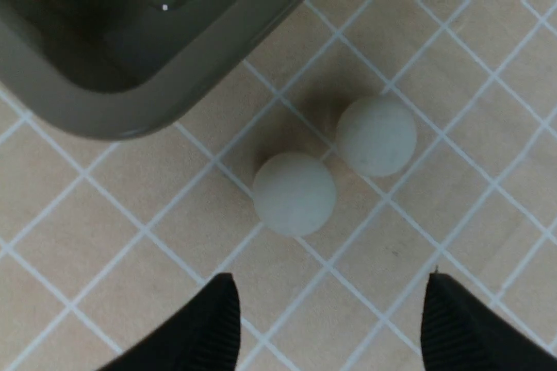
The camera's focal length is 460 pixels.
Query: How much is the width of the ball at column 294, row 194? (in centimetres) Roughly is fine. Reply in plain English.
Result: From the image, the width of the ball at column 294, row 194 is estimated at 4 cm.
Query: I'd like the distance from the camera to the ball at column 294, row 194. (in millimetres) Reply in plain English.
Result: The ball at column 294, row 194 has a depth from the camera of 208 mm.
